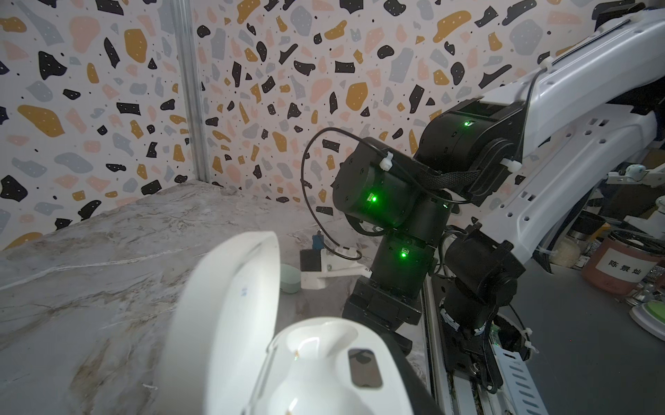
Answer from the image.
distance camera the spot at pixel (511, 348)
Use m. ~0.360 metres
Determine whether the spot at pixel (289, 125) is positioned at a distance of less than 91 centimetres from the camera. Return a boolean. true
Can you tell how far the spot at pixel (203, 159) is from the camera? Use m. ~0.780 metres
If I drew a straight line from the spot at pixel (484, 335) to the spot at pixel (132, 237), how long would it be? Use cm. ~66.3 centimetres
